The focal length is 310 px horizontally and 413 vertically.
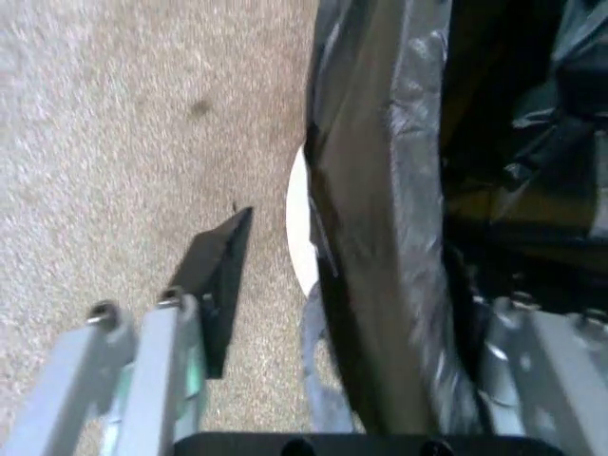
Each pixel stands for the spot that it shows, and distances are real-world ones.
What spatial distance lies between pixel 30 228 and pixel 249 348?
0.20 metres

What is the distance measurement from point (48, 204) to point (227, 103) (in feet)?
0.56

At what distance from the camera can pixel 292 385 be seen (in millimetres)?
316

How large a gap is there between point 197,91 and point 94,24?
99 millimetres

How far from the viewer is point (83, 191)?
0.27 m

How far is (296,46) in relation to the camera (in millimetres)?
347

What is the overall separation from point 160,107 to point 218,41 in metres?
0.08

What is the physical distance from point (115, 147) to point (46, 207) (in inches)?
2.59

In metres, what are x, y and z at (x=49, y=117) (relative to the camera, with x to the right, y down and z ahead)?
(-0.221, -0.074, 0.265)

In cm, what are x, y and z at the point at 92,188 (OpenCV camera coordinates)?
(-18.6, -2.8, 27.0)

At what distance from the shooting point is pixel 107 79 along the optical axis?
0.28 m

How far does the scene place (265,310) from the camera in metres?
0.31

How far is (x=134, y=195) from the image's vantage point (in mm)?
281

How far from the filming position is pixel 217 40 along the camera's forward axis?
1.043 feet

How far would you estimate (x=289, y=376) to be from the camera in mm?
315

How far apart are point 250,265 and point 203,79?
0.492 feet

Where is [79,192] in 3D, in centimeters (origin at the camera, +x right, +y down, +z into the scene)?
(-19.5, -2.5, 26.6)

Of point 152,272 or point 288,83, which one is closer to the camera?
point 152,272

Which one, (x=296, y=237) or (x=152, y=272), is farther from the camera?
(x=296, y=237)

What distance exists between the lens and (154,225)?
0.28m
